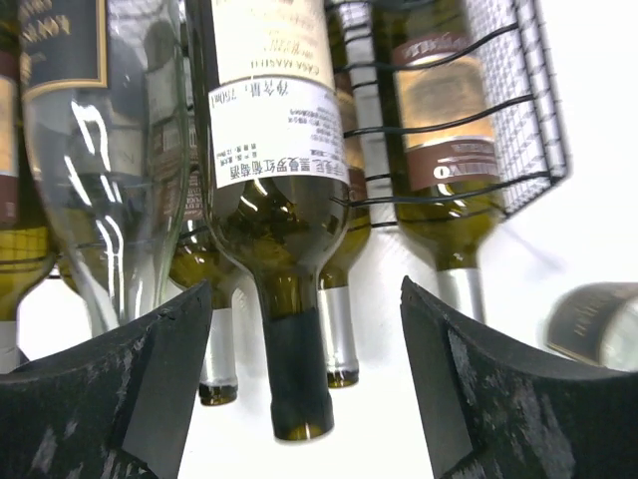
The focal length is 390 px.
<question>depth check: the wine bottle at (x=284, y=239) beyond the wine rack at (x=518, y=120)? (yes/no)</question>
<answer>no</answer>
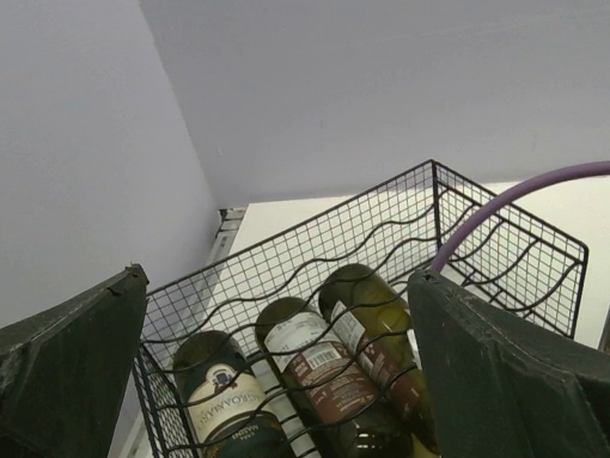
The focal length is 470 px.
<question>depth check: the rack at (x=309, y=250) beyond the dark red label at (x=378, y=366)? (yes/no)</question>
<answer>yes</answer>
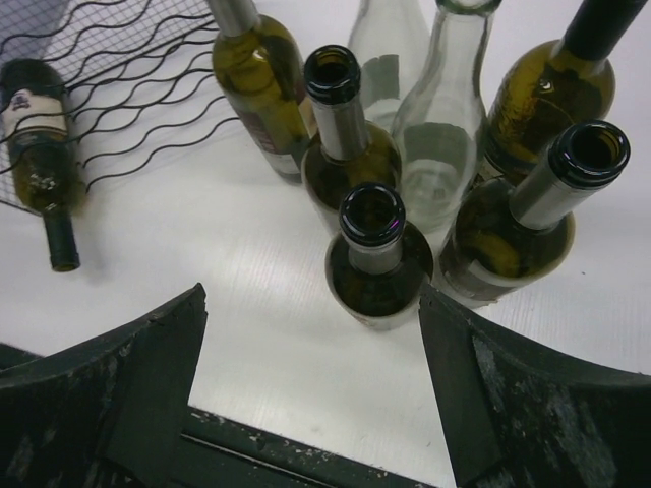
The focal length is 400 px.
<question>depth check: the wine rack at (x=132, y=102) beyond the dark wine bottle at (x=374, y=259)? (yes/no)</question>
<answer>yes</answer>
